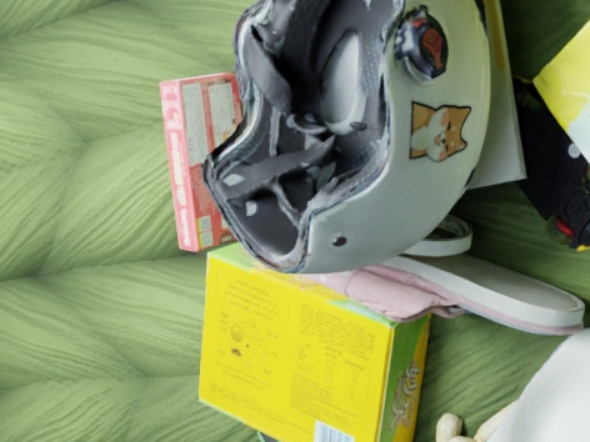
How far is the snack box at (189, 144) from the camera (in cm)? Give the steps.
Edge pixels: (197, 76), (217, 247)
Physical size: about 15.6 cm
Apparent size = sqrt((217 - 197)^2 + (247 - 76)^2) = 172 px
Focal length: about 1150 px
Depth = focal length * physical size / apparent size = 1150 * 15.6 / 172 = 104.3 cm
